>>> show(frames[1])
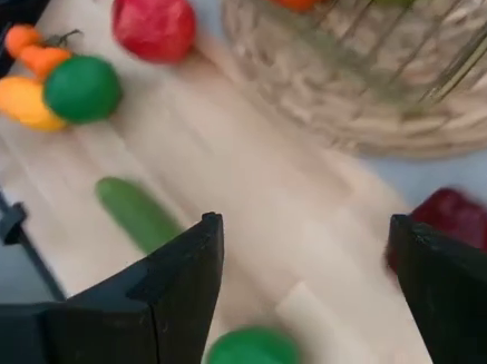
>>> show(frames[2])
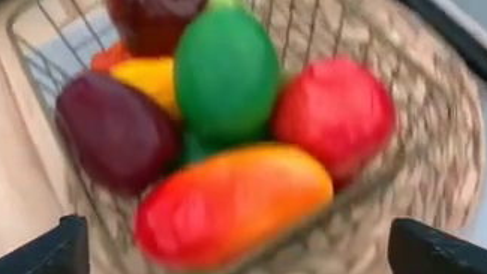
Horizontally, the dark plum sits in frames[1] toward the right.
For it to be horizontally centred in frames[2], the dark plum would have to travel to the right.
